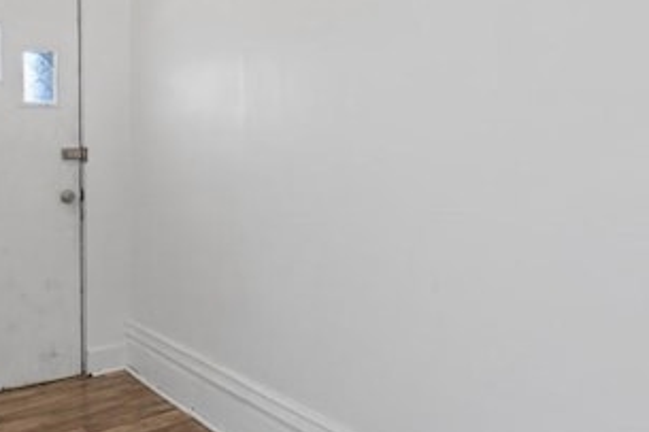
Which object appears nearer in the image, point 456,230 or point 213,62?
point 456,230

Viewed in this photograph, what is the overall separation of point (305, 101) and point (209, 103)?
2.24 feet

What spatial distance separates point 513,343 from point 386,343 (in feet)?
1.43

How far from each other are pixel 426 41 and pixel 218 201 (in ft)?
4.12

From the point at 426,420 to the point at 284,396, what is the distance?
0.68 metres

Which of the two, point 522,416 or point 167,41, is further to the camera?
point 167,41

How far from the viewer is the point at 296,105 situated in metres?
2.20

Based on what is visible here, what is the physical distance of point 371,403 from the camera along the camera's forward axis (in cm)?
201

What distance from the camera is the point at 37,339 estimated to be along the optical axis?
3115mm

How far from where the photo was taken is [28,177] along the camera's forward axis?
9.91 feet

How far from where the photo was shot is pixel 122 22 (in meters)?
3.25

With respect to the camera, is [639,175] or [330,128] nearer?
[639,175]

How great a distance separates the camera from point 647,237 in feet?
4.48

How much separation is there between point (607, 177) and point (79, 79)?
266cm

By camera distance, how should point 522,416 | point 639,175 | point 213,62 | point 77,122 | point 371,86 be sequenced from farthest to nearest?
point 77,122 → point 213,62 → point 371,86 → point 522,416 → point 639,175

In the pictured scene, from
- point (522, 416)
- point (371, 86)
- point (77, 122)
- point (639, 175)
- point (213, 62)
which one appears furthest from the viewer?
point (77, 122)

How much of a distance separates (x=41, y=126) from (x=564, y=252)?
102 inches

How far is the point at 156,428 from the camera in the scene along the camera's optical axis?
2.71 meters

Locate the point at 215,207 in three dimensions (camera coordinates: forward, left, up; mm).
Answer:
(2670, 480, 42)

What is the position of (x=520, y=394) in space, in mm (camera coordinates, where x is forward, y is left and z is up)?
(1625, -480, -439)

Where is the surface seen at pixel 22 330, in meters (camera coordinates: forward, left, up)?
(3.06, 1.53, -0.58)

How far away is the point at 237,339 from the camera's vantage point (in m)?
2.58

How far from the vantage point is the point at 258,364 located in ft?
8.12
